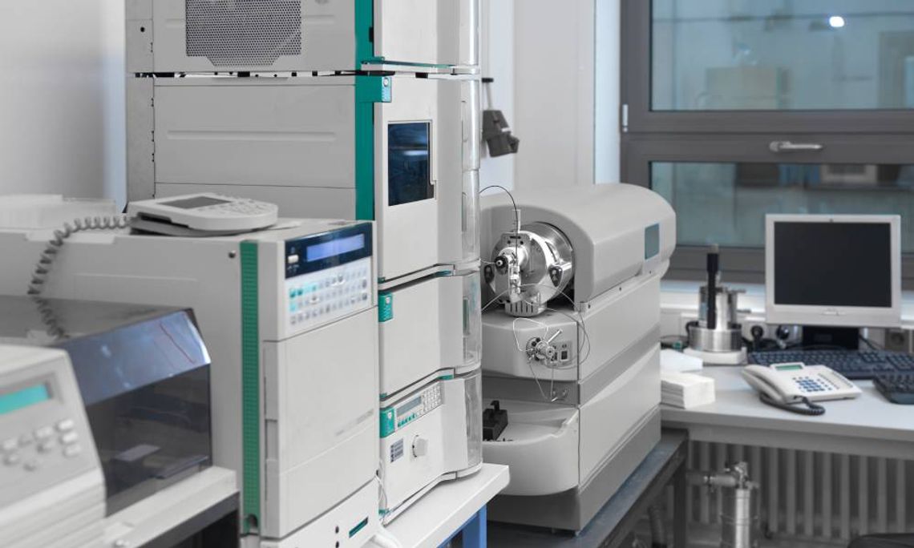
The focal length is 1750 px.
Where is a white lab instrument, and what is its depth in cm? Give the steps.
Pixel: (321, 155)
Edges: (130, 118), (478, 182)
Apparent span = √((478 - 130)² + (182 - 118)²) = 354 px
Physical span ≈ 54.9 cm
Distance from the camera = focal length × physical span / apparent span = 1750 × 54.9 / 354 = 271.4 cm
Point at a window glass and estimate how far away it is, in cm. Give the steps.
Pixel: (409, 163)
Edges: (409, 123), (409, 202)
Apparent span = 202 - 123 = 79 px
Physical span ≈ 12.3 cm
Distance from the camera = focal length × physical span / apparent span = 1750 × 12.3 / 79 = 272.5 cm
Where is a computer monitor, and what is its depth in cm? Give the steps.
Pixel: (833, 269)
Edges: (765, 266), (900, 274)
Apparent span = √((900 - 765)² + (274 - 266)²) = 135 px
Physical span ≈ 34.0 cm
Distance from the camera = focal length × physical span / apparent span = 1750 × 34.0 / 135 = 440.7 cm
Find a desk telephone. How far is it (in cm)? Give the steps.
Pixel: (798, 385)
Edges: (743, 377), (860, 392)
Apparent span = √((860 - 743)² + (392 - 377)²) = 118 px
Physical span ≈ 26.7 cm
Distance from the camera = focal length × physical span / apparent span = 1750 × 26.7 / 118 = 396.0 cm
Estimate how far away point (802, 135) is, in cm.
477.6
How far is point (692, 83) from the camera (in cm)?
491.0
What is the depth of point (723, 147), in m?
4.847
